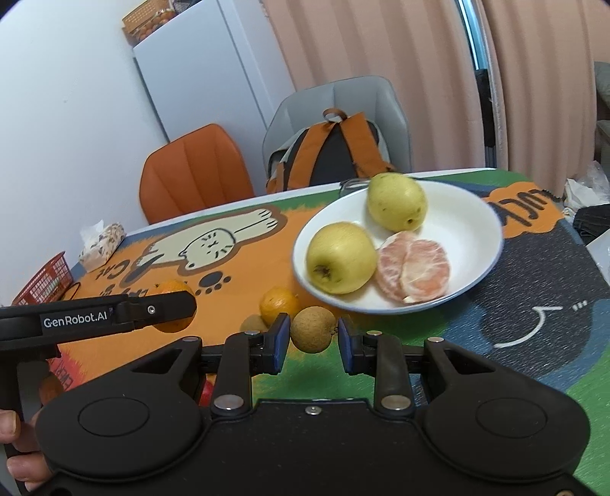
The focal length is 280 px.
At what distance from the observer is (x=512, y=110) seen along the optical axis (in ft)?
3.534

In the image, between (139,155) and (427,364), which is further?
(139,155)

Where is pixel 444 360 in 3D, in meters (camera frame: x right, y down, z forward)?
(0.039, 0.033, 0.074)

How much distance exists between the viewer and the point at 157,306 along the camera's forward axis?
13.8 centimetres

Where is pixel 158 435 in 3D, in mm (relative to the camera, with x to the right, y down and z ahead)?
(-30, 36, 41)

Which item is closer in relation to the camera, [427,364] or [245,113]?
[427,364]

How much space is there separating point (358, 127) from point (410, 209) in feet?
1.593

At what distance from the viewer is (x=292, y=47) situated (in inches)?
47.32

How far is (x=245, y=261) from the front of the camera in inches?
14.70

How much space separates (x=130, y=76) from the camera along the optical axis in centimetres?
91.0

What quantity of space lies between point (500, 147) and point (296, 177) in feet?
4.058

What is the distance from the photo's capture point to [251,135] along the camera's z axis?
3.517 ft

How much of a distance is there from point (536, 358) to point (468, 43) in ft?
5.266

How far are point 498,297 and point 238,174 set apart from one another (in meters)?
1.001

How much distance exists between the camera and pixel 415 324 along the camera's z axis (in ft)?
0.714

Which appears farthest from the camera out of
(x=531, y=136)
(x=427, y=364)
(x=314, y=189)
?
(x=531, y=136)

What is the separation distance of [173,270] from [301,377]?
308 millimetres

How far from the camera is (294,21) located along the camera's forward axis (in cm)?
111.4

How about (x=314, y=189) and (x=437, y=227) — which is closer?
(x=437, y=227)

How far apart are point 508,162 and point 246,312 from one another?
162.4 cm

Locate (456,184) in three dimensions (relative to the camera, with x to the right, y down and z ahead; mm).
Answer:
(211, -99, 374)

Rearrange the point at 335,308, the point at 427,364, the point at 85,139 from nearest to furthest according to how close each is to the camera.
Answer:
the point at 427,364 → the point at 335,308 → the point at 85,139

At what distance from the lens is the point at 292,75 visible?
1.291 m
